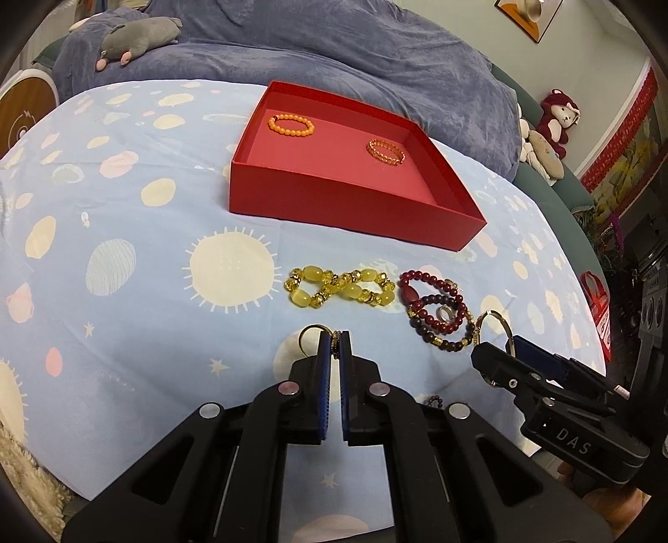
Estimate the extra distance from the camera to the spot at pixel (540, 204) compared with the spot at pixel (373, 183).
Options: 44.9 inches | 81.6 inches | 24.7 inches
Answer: 24.7 inches
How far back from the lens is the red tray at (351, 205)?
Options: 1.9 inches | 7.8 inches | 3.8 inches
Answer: 7.8 inches
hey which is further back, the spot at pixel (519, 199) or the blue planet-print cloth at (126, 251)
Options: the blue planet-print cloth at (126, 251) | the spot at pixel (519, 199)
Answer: the spot at pixel (519, 199)
